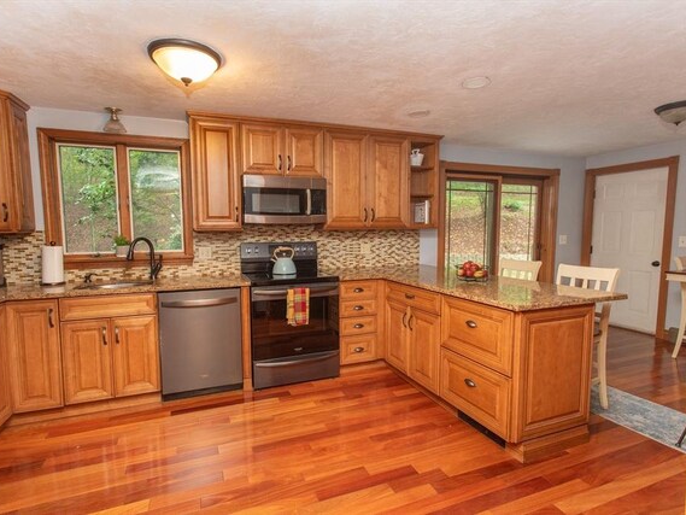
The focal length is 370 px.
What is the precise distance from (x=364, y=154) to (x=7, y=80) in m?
2.61

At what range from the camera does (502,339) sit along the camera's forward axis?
6.88 ft

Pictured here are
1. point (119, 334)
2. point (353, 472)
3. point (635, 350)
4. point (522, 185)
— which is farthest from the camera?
point (522, 185)

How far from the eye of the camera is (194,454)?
2090 mm

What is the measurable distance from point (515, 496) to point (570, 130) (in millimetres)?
3268

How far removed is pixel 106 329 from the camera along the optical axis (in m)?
2.50

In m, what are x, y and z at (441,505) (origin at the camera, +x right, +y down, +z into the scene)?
(0.46, 1.17, 1.74)

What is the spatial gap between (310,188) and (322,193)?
0.12 meters

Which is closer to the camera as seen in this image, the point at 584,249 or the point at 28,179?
the point at 28,179

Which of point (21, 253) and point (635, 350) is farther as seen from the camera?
point (635, 350)

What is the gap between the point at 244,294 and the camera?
286cm

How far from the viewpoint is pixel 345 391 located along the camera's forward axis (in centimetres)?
294

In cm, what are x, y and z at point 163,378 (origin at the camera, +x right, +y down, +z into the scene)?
(-134, 90, 267)

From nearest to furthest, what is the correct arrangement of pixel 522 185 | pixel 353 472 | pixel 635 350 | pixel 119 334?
pixel 353 472 → pixel 119 334 → pixel 635 350 → pixel 522 185

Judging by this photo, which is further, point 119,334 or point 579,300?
point 119,334

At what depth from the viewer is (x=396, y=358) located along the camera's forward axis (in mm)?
3195

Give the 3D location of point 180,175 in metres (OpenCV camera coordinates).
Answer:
(-1.46, -0.73, 3.21)

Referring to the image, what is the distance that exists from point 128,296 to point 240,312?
2.62 ft

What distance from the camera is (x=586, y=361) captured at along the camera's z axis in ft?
7.24

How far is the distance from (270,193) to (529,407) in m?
2.40

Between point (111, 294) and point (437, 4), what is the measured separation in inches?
102

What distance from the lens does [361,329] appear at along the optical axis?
3.31m

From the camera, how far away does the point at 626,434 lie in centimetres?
235
